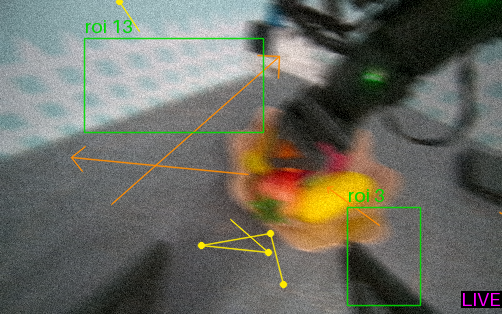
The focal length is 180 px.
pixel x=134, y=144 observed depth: 36 cm
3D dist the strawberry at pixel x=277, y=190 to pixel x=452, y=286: 26 cm
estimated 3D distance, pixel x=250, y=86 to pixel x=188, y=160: 29 cm
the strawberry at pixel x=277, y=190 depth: 21 cm
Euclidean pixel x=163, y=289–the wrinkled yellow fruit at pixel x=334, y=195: 24 cm
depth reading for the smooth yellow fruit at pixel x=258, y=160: 27 cm
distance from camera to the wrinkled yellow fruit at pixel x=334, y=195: 23 cm
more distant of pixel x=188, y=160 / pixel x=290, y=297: pixel x=188, y=160
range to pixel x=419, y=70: 12 cm
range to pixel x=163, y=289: 21 cm
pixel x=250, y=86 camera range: 52 cm
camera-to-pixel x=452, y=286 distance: 23 cm
